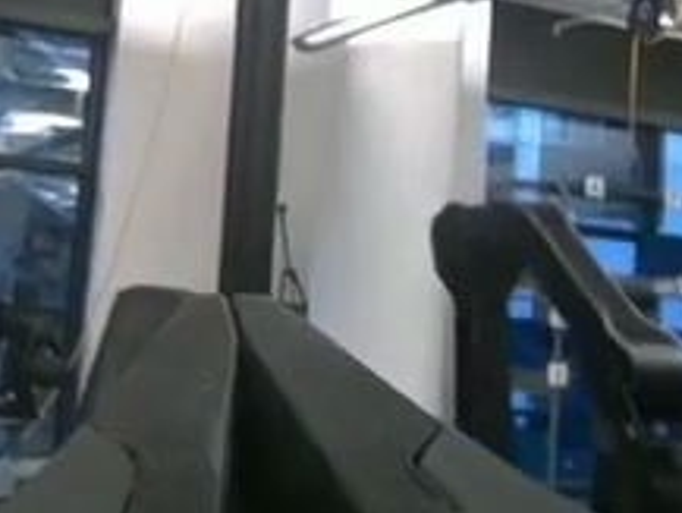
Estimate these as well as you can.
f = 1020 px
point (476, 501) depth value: 0.067 meters
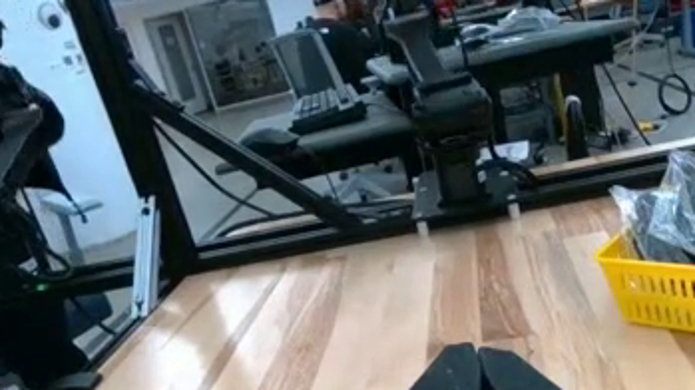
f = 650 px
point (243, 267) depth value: 0.815 meters
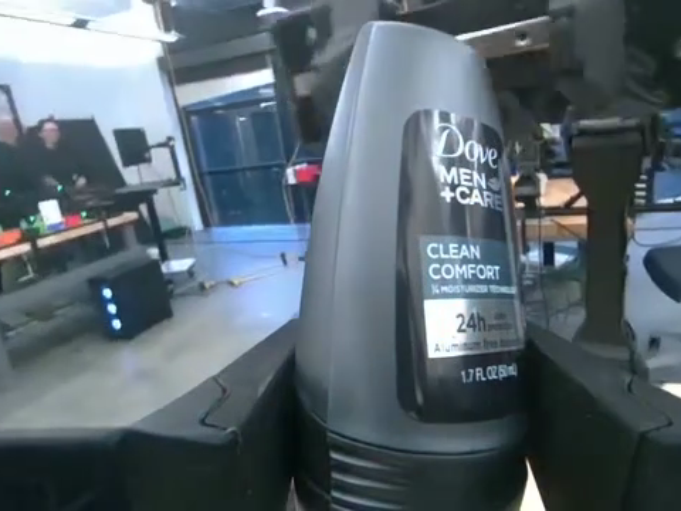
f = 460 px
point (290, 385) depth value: 0.084 meters
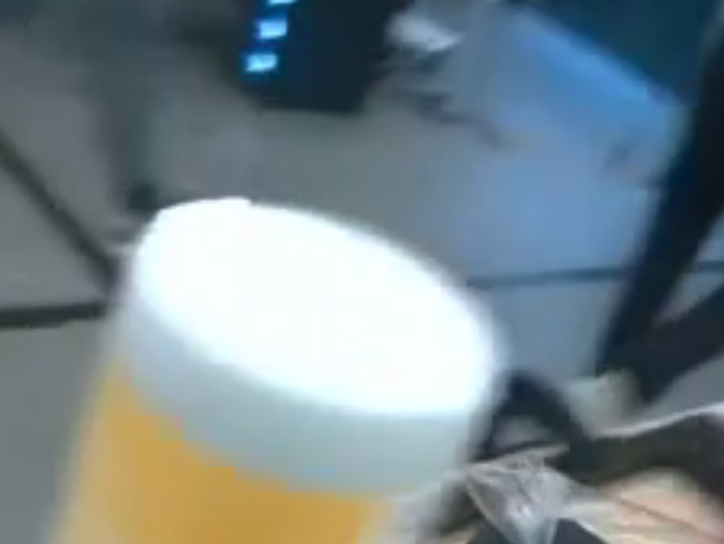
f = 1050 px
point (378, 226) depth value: 3.074 meters
